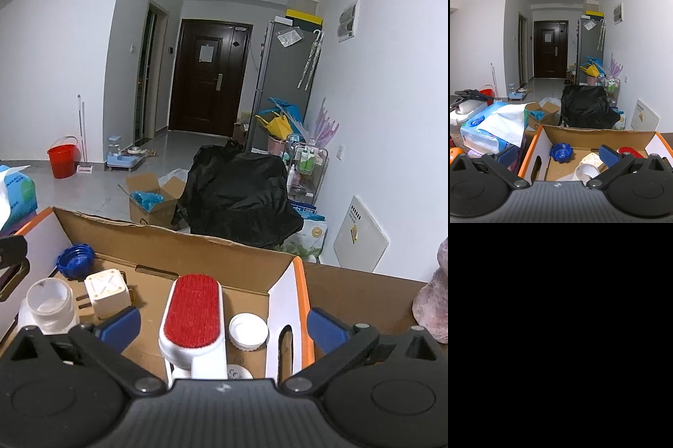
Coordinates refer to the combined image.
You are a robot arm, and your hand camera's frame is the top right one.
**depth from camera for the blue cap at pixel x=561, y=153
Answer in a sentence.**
The distance from the camera to the blue cap at pixel x=561, y=153 comes out to 0.3 metres.

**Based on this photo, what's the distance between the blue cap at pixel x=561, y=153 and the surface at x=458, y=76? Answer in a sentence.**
The distance of the blue cap at pixel x=561, y=153 from the surface at x=458, y=76 is about 3.1 metres.

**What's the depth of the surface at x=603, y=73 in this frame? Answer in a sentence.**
Measured from the camera, the surface at x=603, y=73 is 2.0 metres away.

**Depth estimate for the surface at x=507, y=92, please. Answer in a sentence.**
The camera is separated from the surface at x=507, y=92 by 2.4 metres.

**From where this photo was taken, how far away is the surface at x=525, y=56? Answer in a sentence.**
The camera depth at the surface at x=525, y=56 is 3.4 metres.

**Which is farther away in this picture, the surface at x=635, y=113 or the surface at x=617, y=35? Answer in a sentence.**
As for the surface at x=635, y=113 and the surface at x=617, y=35, the farther away is the surface at x=617, y=35.

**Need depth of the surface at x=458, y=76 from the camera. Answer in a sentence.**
The surface at x=458, y=76 is at a depth of 2.1 metres.

